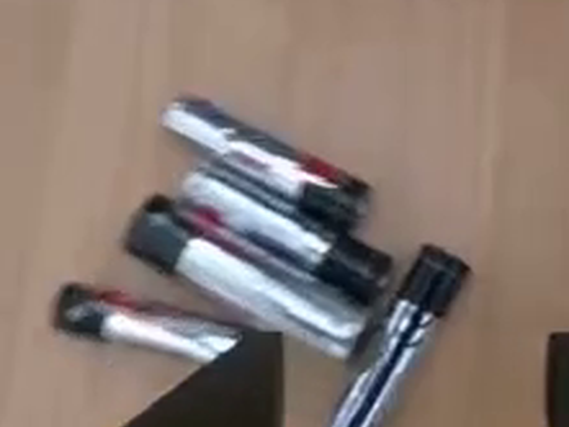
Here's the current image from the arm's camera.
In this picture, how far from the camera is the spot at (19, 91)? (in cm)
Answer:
Looks like 19 cm.
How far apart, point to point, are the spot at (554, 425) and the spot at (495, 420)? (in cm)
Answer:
The distance is about 6 cm.
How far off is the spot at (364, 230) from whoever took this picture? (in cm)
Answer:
I'd say 17 cm.
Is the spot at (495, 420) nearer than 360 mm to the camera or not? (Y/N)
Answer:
Y.
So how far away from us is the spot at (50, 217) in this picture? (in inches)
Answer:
7 in or so.
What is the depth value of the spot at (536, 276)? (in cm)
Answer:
About 16 cm.
